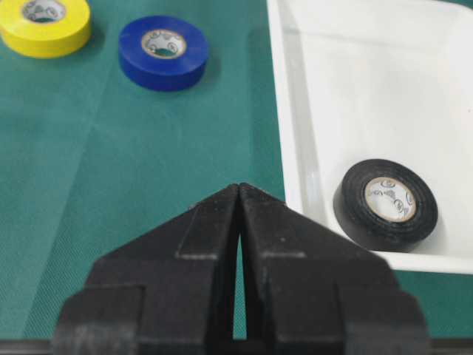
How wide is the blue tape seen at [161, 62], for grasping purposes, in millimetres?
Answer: 70
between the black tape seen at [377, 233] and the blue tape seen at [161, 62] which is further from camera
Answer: blue tape
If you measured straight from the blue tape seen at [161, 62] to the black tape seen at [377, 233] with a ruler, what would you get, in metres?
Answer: 0.204
